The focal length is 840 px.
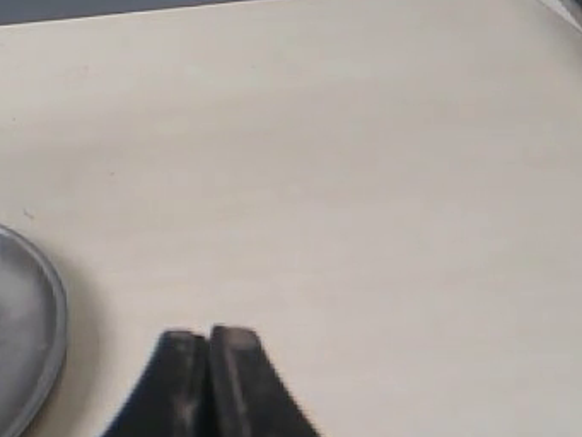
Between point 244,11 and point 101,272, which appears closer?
point 101,272

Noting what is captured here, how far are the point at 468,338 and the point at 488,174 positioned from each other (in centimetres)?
13.4

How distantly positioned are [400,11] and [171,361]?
1.977ft

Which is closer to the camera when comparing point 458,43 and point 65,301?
point 65,301

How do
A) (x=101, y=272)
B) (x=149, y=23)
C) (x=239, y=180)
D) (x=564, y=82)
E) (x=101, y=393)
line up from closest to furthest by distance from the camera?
(x=101, y=393) < (x=101, y=272) < (x=239, y=180) < (x=564, y=82) < (x=149, y=23)

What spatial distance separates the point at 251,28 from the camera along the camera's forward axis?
2.108 ft

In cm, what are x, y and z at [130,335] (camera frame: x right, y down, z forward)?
(-7.4, 5.4, 38.4)

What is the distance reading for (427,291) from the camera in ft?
1.356

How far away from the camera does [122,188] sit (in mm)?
473

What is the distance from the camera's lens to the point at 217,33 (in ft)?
2.090

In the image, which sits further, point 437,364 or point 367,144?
point 367,144

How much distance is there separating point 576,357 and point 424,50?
29.7 centimetres

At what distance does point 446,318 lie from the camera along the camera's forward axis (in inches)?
15.71

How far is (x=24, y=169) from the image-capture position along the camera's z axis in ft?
1.597

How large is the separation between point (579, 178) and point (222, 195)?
0.655 feet

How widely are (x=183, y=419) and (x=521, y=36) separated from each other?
23.37 inches

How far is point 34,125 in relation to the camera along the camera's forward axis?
20.73 inches

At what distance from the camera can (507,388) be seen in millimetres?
367

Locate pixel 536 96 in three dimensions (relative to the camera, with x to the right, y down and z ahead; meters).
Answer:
(0.159, -0.080, 0.563)

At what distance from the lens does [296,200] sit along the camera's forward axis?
468 mm

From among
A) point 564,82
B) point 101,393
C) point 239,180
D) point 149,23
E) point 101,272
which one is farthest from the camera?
point 149,23

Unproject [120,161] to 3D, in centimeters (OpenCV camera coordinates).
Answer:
(-10.2, -3.4, 49.7)

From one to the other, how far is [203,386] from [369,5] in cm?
61.5
